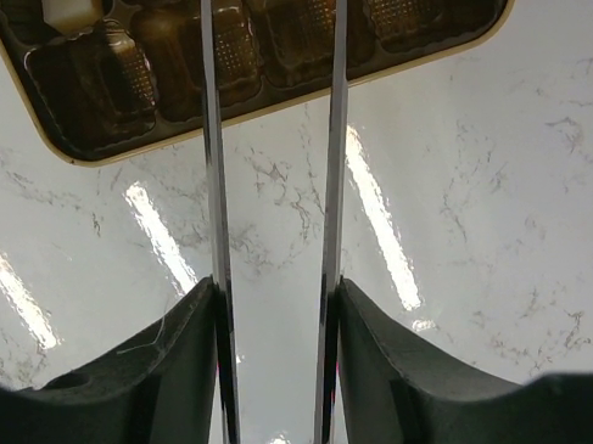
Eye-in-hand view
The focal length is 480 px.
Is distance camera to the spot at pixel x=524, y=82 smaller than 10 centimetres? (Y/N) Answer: N.
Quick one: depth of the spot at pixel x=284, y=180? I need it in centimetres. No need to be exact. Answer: 24 centimetres.
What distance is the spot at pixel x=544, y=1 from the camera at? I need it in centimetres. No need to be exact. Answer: 22 centimetres.
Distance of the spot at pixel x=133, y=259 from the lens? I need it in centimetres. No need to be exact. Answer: 26 centimetres.
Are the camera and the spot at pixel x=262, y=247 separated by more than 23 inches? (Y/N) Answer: N.
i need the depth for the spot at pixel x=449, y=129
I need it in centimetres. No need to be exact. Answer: 24 centimetres.
